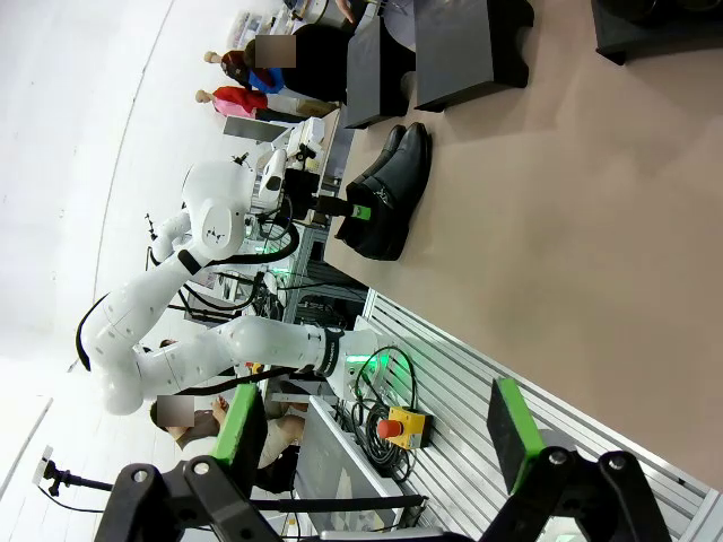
Prompt: Can you tell if pixel x=96, y=230 is more than 2 m away from the camera?
Response: yes

Prompt: i need the depth for pixel x=367, y=172
Response: about 0.79 m

Prompt: I want to know how far pixel x=68, y=158 is from the camera.
Response: about 3.99 m

Prompt: Where along the depth axis is pixel x=332, y=279, counting from the camera?
Response: about 2.26 m

Prompt: In terms of distance from the camera, does pixel x=63, y=77 exceed pixel x=316, y=316?
Response: yes

Prompt: Please tell me the depth of pixel x=624, y=235 as seen from the camera.
Response: about 0.35 m

